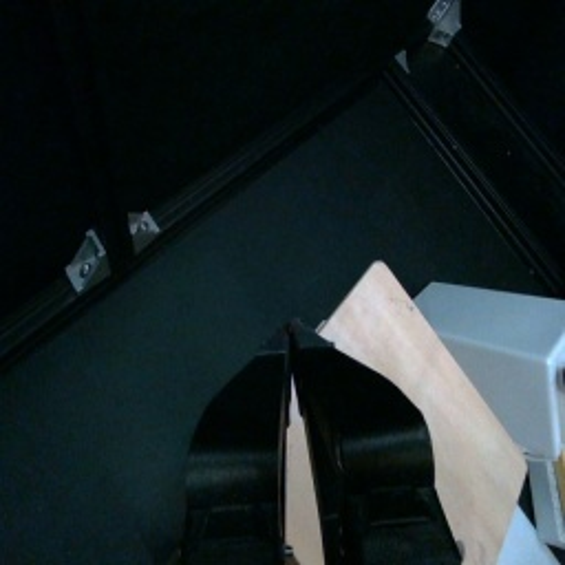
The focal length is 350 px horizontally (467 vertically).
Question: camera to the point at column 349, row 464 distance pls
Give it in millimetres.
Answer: approx. 70 mm

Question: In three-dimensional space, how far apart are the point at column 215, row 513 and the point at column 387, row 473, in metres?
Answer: approx. 0.04 m

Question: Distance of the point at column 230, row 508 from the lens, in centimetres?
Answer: approx. 7 cm

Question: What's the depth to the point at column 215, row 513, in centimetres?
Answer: approx. 7 cm

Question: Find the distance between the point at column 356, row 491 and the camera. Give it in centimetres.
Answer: approx. 7 cm

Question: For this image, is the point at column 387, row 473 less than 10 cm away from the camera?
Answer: yes

